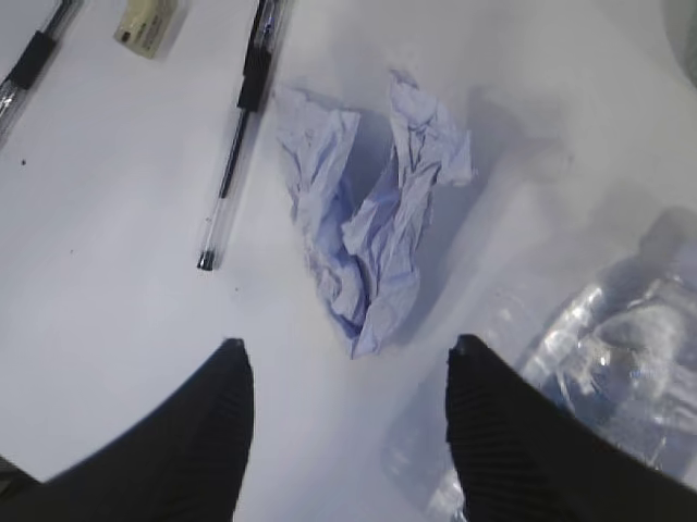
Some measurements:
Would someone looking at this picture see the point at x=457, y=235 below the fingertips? No
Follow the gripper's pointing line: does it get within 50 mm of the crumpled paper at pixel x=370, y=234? Yes
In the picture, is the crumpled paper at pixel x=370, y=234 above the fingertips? Yes
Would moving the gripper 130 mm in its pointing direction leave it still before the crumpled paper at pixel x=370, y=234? No
